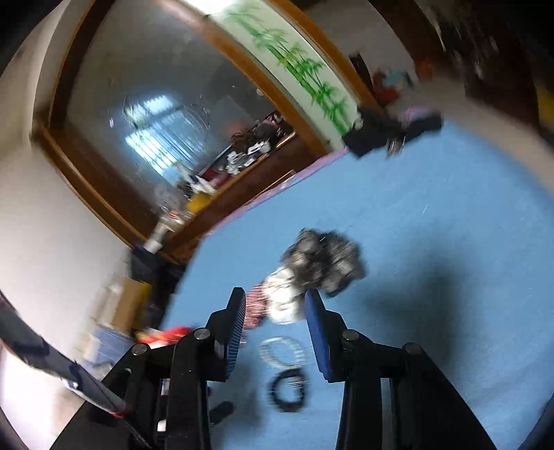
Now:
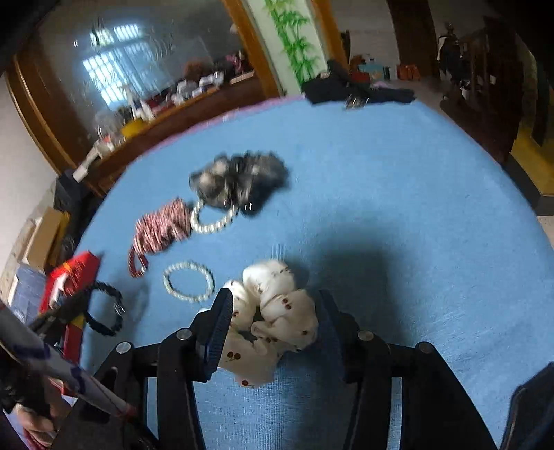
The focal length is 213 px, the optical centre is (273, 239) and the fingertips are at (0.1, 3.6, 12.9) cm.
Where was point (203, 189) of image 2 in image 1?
[296, 270]
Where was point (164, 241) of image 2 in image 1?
[259, 318]
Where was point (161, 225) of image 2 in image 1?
[255, 302]
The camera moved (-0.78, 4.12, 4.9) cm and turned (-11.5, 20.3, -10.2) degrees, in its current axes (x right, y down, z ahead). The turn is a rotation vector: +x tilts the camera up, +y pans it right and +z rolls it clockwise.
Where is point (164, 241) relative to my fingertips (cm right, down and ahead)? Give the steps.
In image 1: (259, 318)
Lens distortion: too large to triangulate
Estimated depth: about 24.3 cm
Right of the camera: about -13.7 cm
Down from the camera: about 0.3 cm
From the fingertips = (right, down, depth) - fingertips = (-13.7, 0.3, 24.3) - (0.1, 3.6, 12.9) = (-13.8, -3.3, 11.4) cm
Between the fingers? no
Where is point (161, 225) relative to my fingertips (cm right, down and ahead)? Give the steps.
In image 1: (255, 302)
Lens distortion: too large to triangulate
Estimated depth: about 23.9 cm
Right of the camera: about -13.9 cm
Down from the camera: about -1.7 cm
From the fingertips = (right, down, depth) - fingertips = (-13.9, -1.7, 23.9) - (0.1, 3.6, 12.9) = (-14.0, -5.3, 11.0) cm
Between the fingers? no
